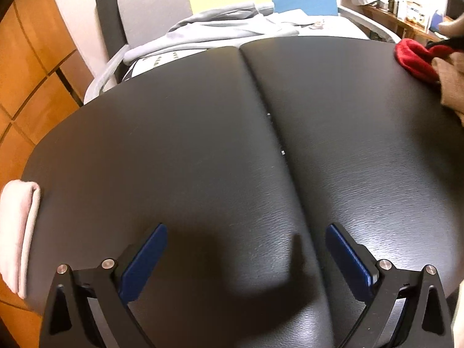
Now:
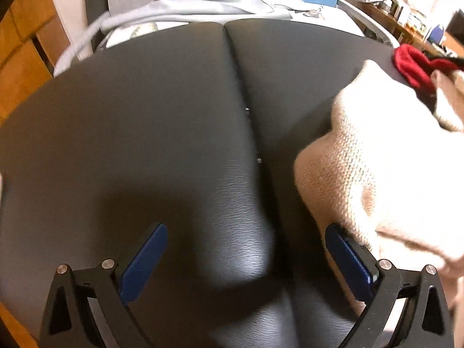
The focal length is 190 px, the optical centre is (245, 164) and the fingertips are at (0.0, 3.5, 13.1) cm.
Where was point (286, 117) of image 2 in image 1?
[305, 122]
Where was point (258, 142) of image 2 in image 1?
[283, 146]
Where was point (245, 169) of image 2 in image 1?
[270, 171]
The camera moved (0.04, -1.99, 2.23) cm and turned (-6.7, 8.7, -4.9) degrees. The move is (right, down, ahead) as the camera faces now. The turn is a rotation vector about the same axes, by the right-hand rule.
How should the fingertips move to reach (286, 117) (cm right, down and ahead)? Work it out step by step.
Match in image 1: (305, 122)
Lens distortion: small
With the camera's turn undone = (305, 122) rotated by (6.7, -8.7, 4.9) degrees = (280, 104)
Disparity in y = 104 - 117 = -13 px
Pixels from centre = 104 - 164 = -60 px
Depth = (focal length * move down - pixels from centre * move ahead) / disparity = (190 * (-1.99) - (-60) * 2.23) / (-13) = (-378.1 - (-133.8)) / (-13) = -244.3 / (-13) = 18.8 cm
Right of the camera ~ 4.2 cm
Down from the camera ~ -4.8 cm
Offset = (right, down, depth) - fingertips = (4.2, -4.8, 18.8) - (0.0, 3.5, 13.1) = (4.2, -8.3, 5.7) cm
Between the fingers? no
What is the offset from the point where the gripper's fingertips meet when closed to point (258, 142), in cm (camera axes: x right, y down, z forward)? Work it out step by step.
Match in image 1: (283, 146)
Lens distortion: small
With the camera's turn undone = (283, 146) rotated by (6.7, -8.7, 4.9) degrees = (256, 126)
Disparity in y = 126 - 142 = -16 px
Pixels from centre = 126 - 164 = -38 px
Depth = (focal length * move down - pixels from centre * move ahead) / disparity = (190 * (-1.99) - (-38) * 2.23) / (-16) = (-378.1 - (-84.74)) / (-16) = -293.36 / (-16) = 18.3 cm
Right of the camera = (x - centre x) * depth / focal length = (258 - 245) * 18.3 / 190 = 1.3 cm
Down from the camera = (y - centre y) * depth / focal length = (142 - 164) * 18.3 / 190 = -2.1 cm
Offset = (right, down, depth) - fingertips = (1.3, -2.1, 18.3) - (0.0, 3.5, 13.1) = (1.3, -5.6, 5.2) cm
Between the fingers? no
